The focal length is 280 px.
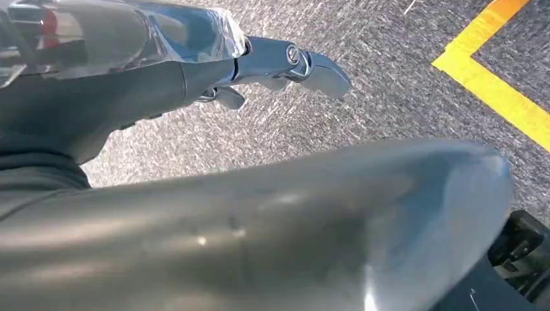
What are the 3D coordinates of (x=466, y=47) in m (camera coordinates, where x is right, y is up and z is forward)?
(0.325, 0.184, 0.466)

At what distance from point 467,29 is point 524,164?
240mm

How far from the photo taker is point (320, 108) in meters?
0.609

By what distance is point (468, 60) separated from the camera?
0.464m

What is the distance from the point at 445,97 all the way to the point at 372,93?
0.418 feet

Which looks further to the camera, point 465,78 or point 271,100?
point 271,100

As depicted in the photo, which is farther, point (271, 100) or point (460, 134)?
point (271, 100)

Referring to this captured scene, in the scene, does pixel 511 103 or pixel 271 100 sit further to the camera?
pixel 271 100

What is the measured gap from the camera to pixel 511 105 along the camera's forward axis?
0.433 meters

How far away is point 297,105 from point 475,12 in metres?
0.358

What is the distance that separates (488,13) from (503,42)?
5.5 cm

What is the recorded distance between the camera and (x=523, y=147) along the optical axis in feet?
1.391

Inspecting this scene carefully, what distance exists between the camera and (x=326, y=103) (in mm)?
602

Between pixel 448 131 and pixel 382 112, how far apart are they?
11.9 cm

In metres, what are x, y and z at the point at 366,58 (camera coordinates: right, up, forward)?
(0.183, 0.194, 0.557)

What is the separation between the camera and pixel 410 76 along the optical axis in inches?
20.15

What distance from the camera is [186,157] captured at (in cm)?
84.2

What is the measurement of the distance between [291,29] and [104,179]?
0.923m

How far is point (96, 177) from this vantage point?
113.2 cm

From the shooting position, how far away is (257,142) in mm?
700

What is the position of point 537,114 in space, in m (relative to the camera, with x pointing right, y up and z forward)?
(0.401, 0.063, 0.417)
